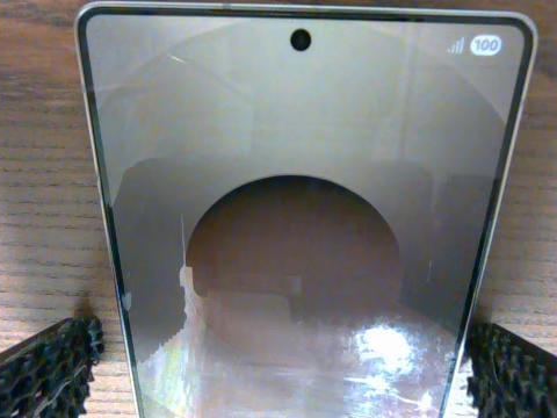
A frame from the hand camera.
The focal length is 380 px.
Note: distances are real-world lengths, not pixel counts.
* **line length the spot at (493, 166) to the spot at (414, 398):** 6.3 cm
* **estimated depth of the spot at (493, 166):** 7.6 cm
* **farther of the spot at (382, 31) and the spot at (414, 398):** the spot at (414, 398)
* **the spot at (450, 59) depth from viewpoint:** 6.9 cm
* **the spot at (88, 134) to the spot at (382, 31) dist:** 6.2 cm
